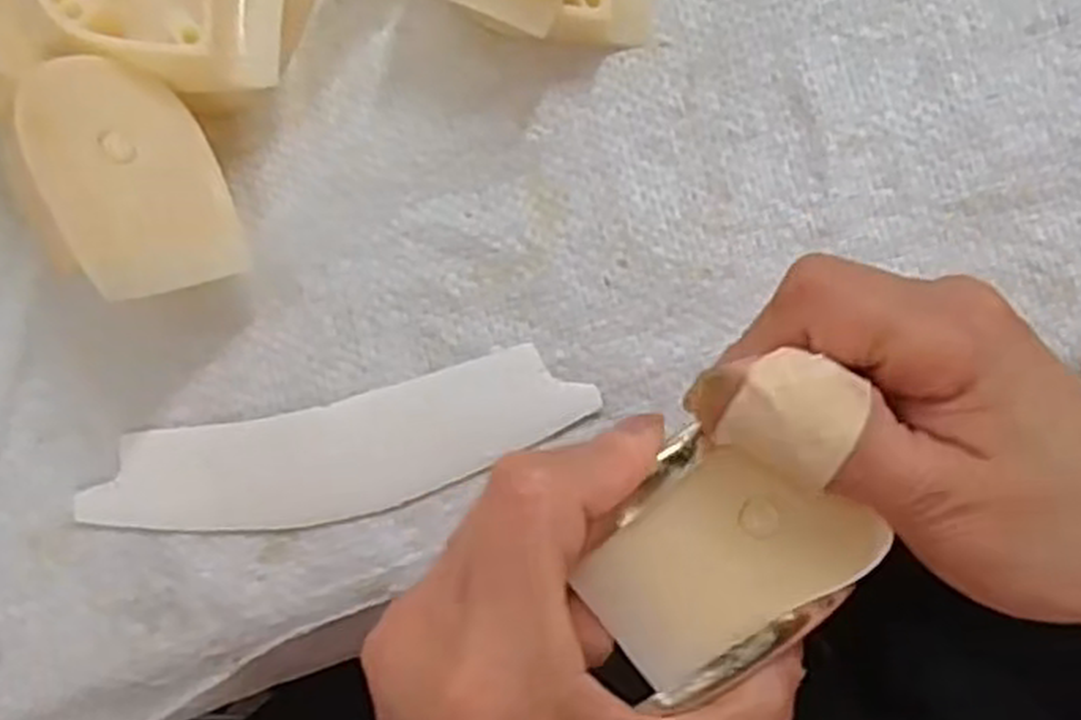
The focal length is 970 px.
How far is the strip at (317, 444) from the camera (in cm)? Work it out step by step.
Opposite edges: (74, 517), (600, 395)
Real size ~ 16.3 cm
Size in pixels = sqrt((600 - 74)**2 + (517 - 395)**2) = 540 px
Distance = focal length * real size / size in pixels = 970 * 16.3 / 540 = 29.3 cm
